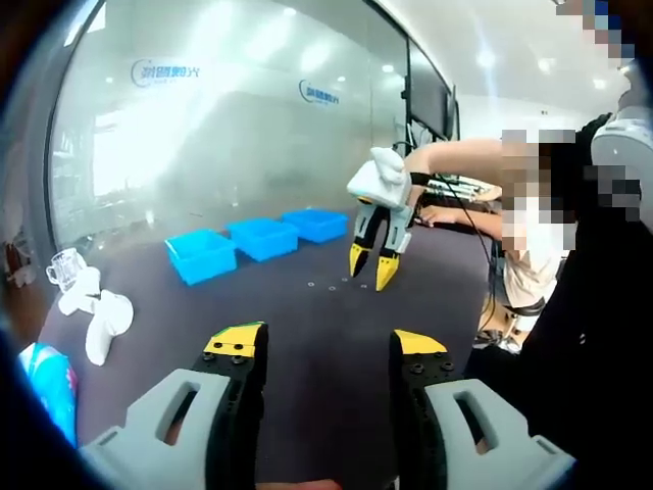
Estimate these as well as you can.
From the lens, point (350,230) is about 0.672 m away.
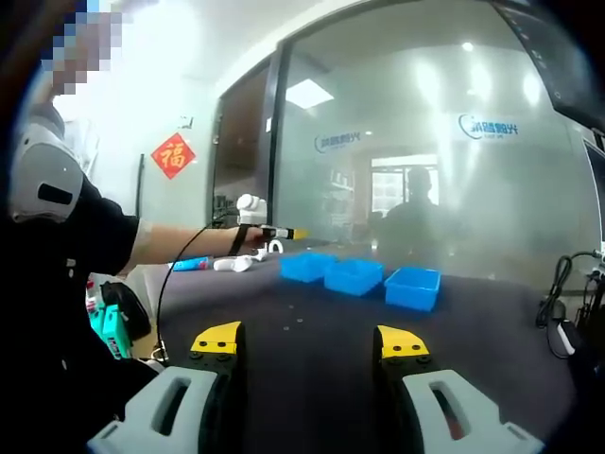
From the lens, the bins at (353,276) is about 0.456 m away.
